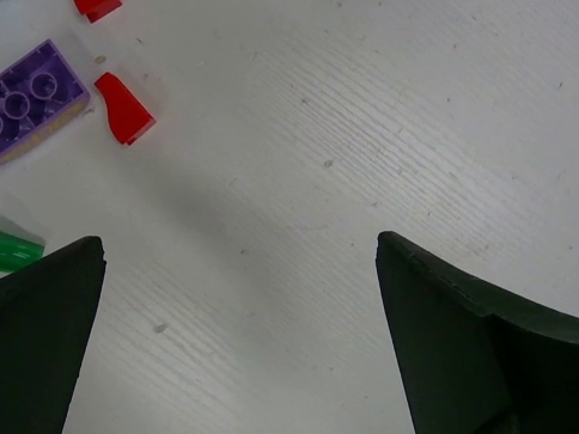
Question: Question for the scene: gripper goes 20cm ahead in its facing direction — is the purple brick at pixel x=18, y=104 still beyond it?
(A) Yes (B) No
Answer: (B) No

Question: Should the hand be moved left or right to match up with the purple brick at pixel x=18, y=104?
(A) left (B) right
Answer: (A) left

